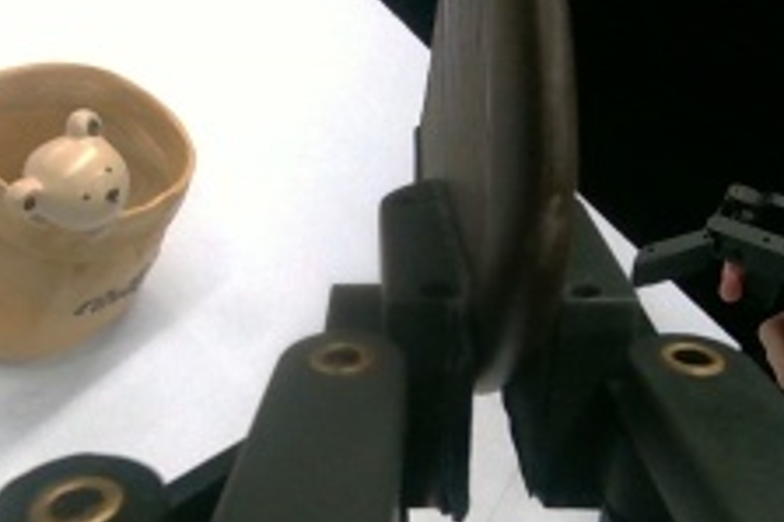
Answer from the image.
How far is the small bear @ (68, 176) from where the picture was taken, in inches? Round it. Somewhere near 8 in.
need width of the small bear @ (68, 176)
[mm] Just about 27 mm.
